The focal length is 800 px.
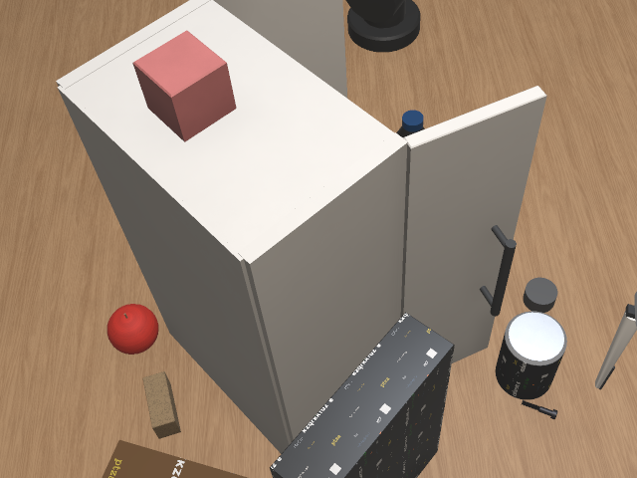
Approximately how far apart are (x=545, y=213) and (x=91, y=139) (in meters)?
0.717

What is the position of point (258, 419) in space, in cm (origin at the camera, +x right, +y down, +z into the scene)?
(-7.5, 22.5, 100.0)

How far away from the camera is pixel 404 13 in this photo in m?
1.425

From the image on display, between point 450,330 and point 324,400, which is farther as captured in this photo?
point 450,330

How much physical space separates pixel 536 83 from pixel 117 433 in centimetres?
87.8

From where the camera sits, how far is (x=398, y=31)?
141.0cm

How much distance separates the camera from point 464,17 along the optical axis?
57.94 inches

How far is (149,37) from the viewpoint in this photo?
0.772 meters

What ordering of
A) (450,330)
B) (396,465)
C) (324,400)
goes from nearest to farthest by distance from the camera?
(396,465) < (324,400) < (450,330)

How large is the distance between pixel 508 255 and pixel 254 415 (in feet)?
1.271

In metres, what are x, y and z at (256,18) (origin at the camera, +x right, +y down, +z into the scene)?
(-0.064, -0.226, 0.825)

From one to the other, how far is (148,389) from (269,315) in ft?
1.374

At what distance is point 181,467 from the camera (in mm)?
1008

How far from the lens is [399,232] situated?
77.5 centimetres

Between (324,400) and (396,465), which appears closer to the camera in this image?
(396,465)

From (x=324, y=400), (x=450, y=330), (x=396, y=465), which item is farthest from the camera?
(x=450, y=330)

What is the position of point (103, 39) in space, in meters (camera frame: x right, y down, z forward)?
(-0.403, -0.373, 1.502)

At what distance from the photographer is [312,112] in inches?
27.65

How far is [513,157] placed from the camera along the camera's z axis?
0.750 m

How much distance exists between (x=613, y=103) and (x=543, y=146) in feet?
0.510

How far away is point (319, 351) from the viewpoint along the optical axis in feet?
2.674

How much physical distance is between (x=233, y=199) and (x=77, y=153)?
0.774m
